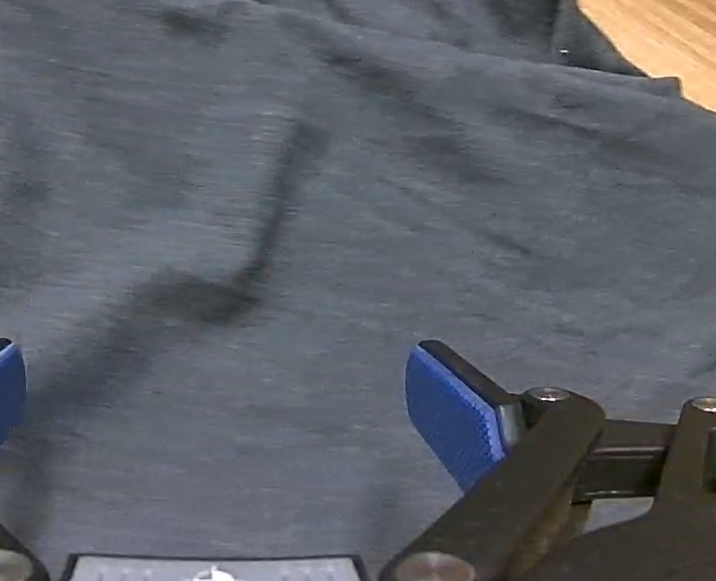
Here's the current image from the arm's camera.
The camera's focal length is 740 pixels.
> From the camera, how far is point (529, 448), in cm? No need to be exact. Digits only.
9
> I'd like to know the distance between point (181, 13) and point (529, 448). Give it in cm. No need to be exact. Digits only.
19
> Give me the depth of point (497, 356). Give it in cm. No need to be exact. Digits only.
23
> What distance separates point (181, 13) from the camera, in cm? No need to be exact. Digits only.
22
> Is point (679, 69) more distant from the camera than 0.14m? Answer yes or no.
Yes.
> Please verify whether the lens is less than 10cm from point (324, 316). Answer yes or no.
No.
